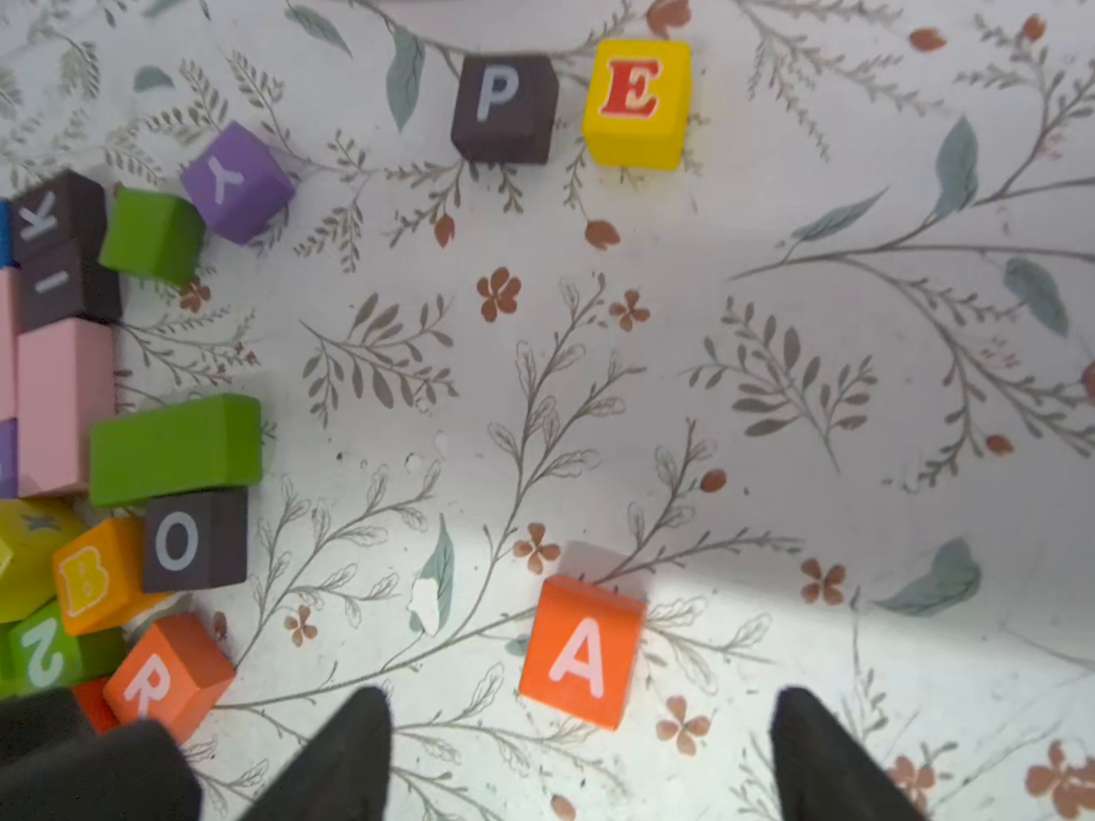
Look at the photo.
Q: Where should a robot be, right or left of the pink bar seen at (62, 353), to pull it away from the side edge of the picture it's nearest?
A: right
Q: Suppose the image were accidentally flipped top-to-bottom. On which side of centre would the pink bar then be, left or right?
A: left
